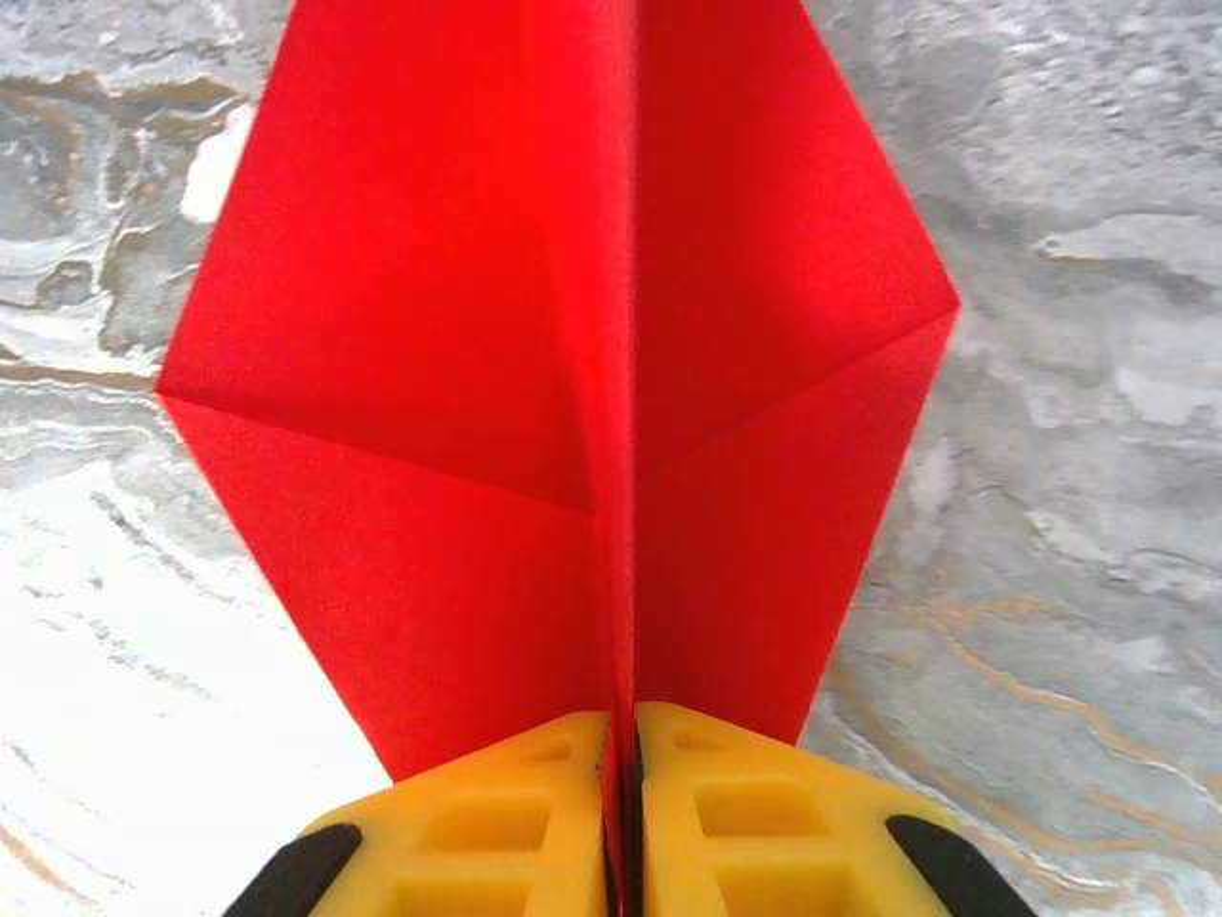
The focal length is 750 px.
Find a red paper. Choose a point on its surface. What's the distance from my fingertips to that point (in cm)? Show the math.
Where the fingertips would meet: pixel (621, 741), depth ≈ 9.3 cm
Red paper: pixel (566, 325), depth ≈ 9.5 cm
Ahead = object depth - fingertip depth = 9.5 - 9.3 = 0.2 cm
Right of the fingertips ≈ -0.7 cm
Down from the fingertips ≈ -5.2 cm
Distance = √(ahead² + right² + down²) = √(0.2² + (-0.7)² + (-5.2)²) = 5.3 cm
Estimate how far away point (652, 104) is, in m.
0.09
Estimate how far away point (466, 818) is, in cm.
7.1
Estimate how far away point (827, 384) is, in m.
0.10
